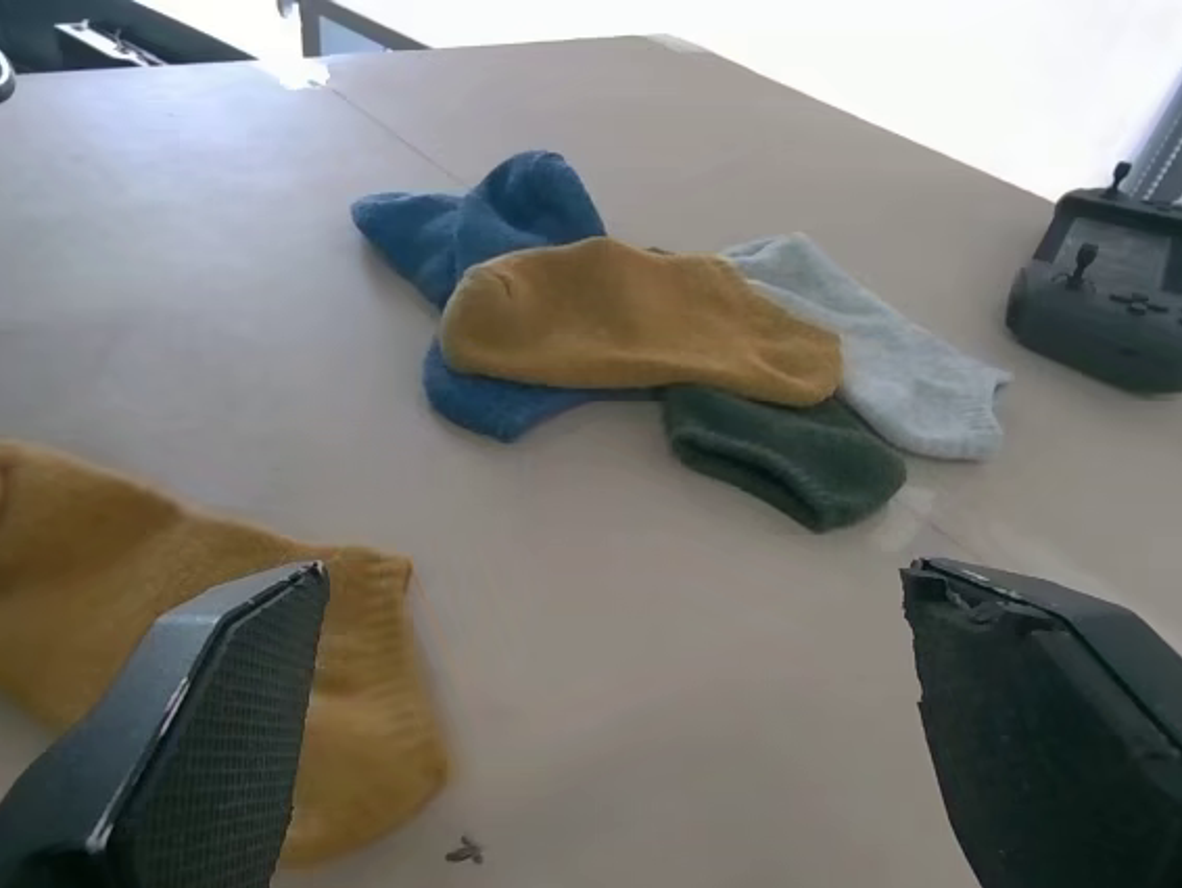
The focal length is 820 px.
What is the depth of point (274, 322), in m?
0.351
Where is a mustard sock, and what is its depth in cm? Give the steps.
Position in the image: (592, 314)
Opposite edges: (450, 302), (831, 332)
Size in pixels = √((831 - 450)² + (332 - 302)²) = 382 px
Actual size ≈ 16.6 cm
Depth = focal length × actual size / size in pixels = 820 × 16.6 / 382 = 35.6 cm
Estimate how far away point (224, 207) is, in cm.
42.5
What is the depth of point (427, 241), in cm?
38.2
